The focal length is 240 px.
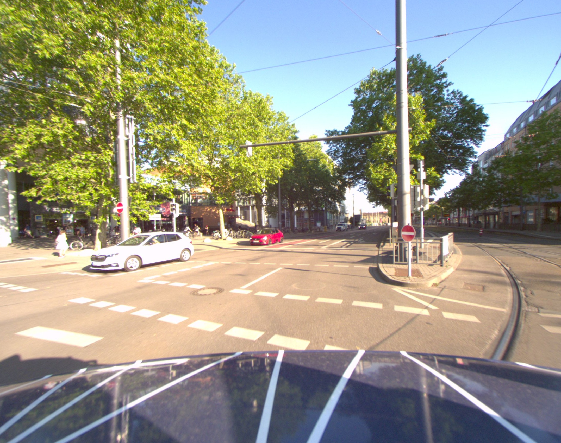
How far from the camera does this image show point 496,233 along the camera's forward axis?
29.6 meters

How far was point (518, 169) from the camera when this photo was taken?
26611mm

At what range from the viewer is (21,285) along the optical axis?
7.62m

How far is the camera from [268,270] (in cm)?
877

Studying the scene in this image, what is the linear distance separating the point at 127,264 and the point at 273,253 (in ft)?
25.3

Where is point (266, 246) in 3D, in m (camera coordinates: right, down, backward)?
(-1.18, 2.10, -19.95)

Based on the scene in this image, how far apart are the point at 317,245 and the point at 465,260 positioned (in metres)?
11.0

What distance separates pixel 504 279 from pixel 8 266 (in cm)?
2054

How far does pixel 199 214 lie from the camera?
5718 cm

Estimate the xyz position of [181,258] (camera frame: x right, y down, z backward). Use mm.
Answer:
(-4645, 1754, -11009)

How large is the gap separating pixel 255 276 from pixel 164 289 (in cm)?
269

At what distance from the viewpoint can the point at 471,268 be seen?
8911 mm

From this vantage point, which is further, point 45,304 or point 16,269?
point 16,269

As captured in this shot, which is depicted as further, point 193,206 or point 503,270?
point 193,206

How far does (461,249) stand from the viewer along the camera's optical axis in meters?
15.4

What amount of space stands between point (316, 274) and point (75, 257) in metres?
14.7

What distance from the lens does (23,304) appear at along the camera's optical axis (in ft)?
18.1

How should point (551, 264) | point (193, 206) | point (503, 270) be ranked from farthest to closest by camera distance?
point (193, 206)
point (551, 264)
point (503, 270)

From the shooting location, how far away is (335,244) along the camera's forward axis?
67.5 ft

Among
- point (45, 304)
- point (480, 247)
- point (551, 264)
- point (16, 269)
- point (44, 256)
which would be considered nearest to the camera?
point (45, 304)

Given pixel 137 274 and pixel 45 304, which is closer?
pixel 45 304

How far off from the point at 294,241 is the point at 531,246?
18.7m

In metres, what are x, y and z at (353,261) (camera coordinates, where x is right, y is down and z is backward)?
(3.37, 1.88, -10.96)
